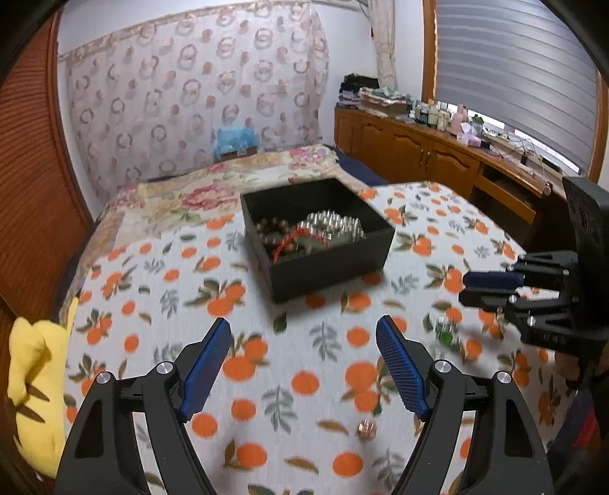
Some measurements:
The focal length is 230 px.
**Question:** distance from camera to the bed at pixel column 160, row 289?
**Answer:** 22.8 centimeters

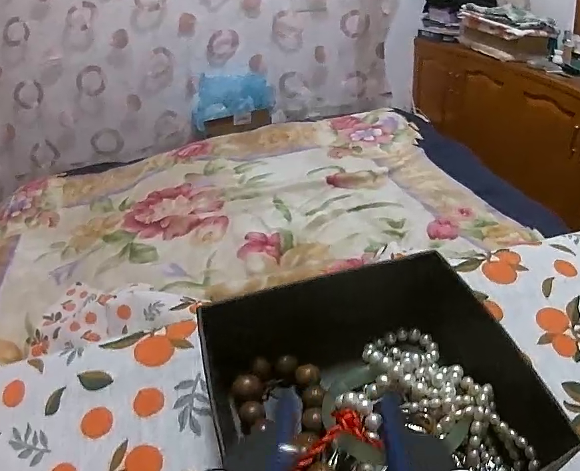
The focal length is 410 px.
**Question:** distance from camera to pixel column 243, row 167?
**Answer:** 115.8 centimeters

